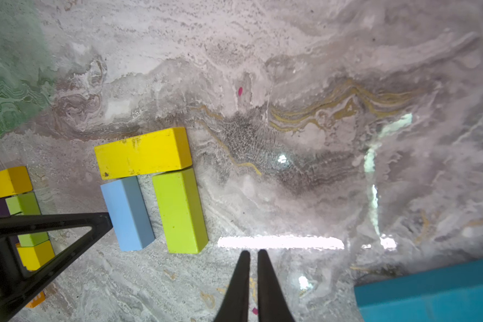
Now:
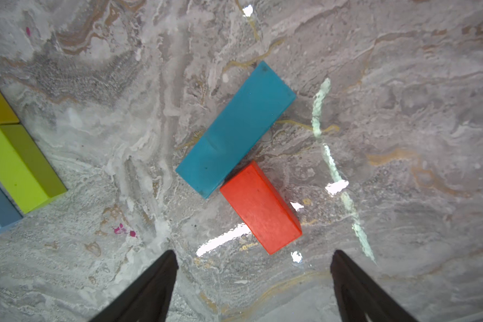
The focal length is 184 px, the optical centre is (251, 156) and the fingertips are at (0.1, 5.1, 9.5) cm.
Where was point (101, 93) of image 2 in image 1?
[290, 177]
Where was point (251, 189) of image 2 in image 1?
out of view
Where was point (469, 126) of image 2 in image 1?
out of view
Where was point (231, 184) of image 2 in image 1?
out of view
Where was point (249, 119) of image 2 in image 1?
out of view
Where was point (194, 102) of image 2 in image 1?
[405, 236]
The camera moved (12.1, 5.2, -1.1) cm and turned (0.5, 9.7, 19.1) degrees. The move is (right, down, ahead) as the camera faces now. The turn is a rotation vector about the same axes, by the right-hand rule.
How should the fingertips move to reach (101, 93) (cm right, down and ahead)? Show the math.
Match in image 1: (290, 177)
Lens distortion: small
Without the rotation = (290, 177) rotated by (-0.5, -9.7, -19.1) degrees = (264, 170)
Shift in x = 264 − 101 = 163 px
Pixels from centre = 264 − 251 = 13 px
Depth = (focal length × move right − pixels from centre × move ahead) ÷ shift = (184 × 12.1 − 13 × (-1.1)) ÷ 163 = (2226.4 − (-14.3)) ÷ 163 = 2240.7 ÷ 163 = 13.7 cm
Right of the camera ≈ -11.2 cm
Down from the camera ≈ -4.4 cm
Offset = (right, down, depth) − fingertips = (-11.2, -4.4, 13.7) − (0.1, 5.1, 9.5) = (-11.3, -9.5, 4.2) cm
Between the fingers? no
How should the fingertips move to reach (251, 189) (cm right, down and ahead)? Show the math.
Match in image 1: out of view, so can't triangulate
Depth by eye ≈ 12.6 cm
Right of the camera ≈ 0.0 cm
Down from the camera ≈ 2.1 cm
Offset = (right, down, depth) − fingertips = (0.0, 2.1, 12.6) − (0.1, 5.1, 9.5) = (-0.1, -3.0, 3.1) cm
Between the fingers? no
